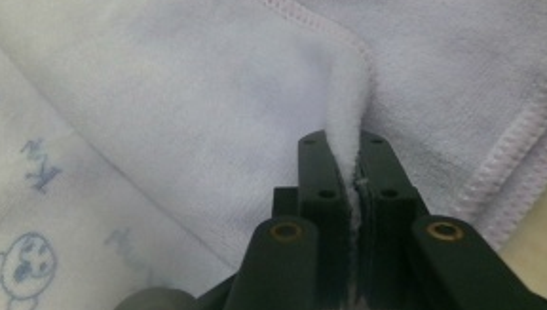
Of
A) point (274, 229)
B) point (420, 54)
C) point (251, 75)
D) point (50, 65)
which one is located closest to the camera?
point (274, 229)

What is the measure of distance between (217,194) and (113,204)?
0.051 meters

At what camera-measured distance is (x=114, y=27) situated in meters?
0.182

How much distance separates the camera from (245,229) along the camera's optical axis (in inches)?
4.58

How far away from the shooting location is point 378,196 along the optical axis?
0.080m

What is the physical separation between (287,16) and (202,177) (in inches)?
2.78

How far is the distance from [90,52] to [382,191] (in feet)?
0.490

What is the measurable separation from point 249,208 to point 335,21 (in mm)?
76

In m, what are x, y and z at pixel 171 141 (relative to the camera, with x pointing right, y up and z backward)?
(-0.035, 0.005, -0.149)

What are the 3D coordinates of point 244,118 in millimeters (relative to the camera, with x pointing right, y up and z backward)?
(-10, 12, -142)

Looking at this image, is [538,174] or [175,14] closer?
[538,174]

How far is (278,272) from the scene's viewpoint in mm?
63

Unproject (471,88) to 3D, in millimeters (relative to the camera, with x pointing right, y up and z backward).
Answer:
(55, 18, -110)

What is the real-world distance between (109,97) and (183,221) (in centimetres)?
6.6

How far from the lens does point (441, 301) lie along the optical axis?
60 mm

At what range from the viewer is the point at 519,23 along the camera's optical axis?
4.54 inches

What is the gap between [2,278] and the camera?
5.95 inches

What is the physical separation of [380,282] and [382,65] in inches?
2.91

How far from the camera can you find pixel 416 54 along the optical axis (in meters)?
0.126

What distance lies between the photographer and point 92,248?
0.149 m

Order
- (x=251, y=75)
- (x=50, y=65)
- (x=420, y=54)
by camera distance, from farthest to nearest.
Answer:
(x=50, y=65) → (x=251, y=75) → (x=420, y=54)

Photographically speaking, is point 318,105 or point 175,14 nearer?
point 318,105

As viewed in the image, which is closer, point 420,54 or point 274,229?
point 274,229
